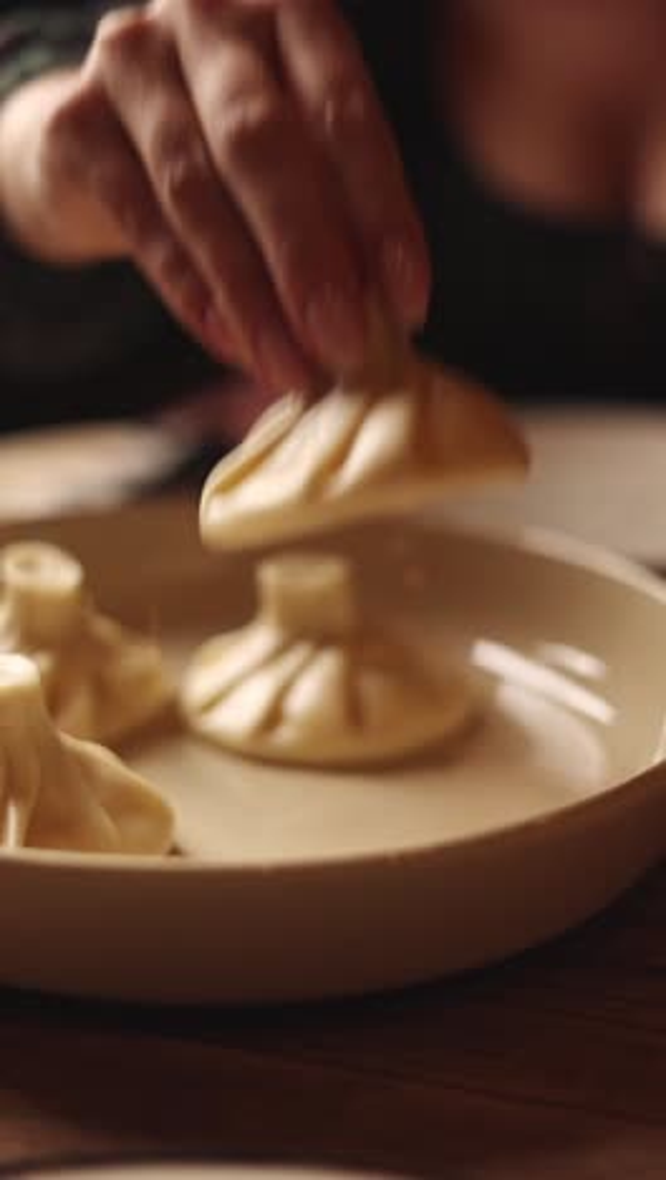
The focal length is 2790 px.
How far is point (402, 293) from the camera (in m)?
0.634
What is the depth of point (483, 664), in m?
0.723
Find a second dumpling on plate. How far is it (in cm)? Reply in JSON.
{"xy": [319, 676], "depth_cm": 69.8}
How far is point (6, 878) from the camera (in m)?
0.519
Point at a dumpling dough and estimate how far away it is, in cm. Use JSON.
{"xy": [359, 452], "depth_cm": 62.5}
